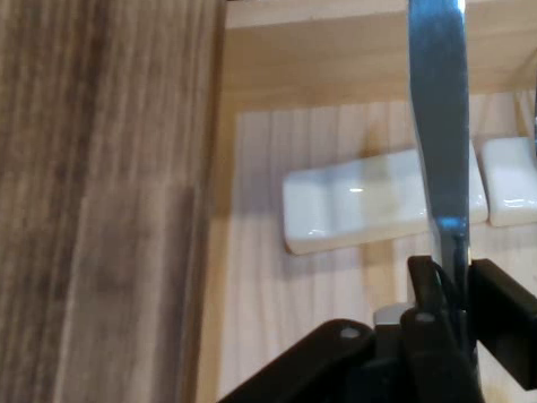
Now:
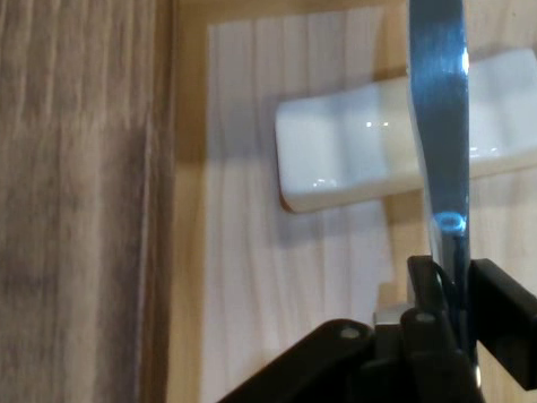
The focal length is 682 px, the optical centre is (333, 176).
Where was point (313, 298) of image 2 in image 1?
[306, 319]
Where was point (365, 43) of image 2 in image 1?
[352, 130]
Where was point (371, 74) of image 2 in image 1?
[356, 153]
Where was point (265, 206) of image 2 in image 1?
[273, 249]
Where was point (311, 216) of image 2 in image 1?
[306, 258]
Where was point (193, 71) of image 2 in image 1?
[224, 147]
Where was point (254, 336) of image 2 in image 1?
[261, 347]
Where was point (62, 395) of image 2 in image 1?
[134, 357]
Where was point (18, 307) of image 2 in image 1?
[108, 301]
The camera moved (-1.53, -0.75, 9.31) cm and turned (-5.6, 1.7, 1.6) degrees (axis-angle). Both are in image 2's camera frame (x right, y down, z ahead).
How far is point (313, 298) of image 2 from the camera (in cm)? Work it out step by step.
In image 1: (306, 319)
Lens distortion: small
With the camera's turn undone = (306, 319) rotated by (5.6, -1.7, -1.6) degrees = (289, 252)
Parallax in y = 252 − 298 = -46 px
Pixels from centre = 252 − 176 = 76 px
Depth = (focal length × move down − pixels from centre × move ahead) / parallax = (682 × (-0.75) − 76 × 9.31) / (-46) = (-511.5 − 707.56) / (-46) = -1219.06 / (-46) = 26.5 cm
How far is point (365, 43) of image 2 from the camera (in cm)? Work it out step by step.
In image 1: (352, 130)
Lens distortion: small
With the camera's turn undone = (352, 130) rotated by (5.6, -1.7, -1.6) degrees = (330, 62)
Parallax in x = 330 − 365 = -35 px
Pixels from centre = 330 − 333 = -3 px
Depth = (focal length × move right − pixels from centre × move ahead) / parallax = (682 × (-1.53) − (-3) × 9.31) / (-35) = (-1043.46 − (-27.93)) / (-35) = -1015.53 / (-35) = 29.0 cm
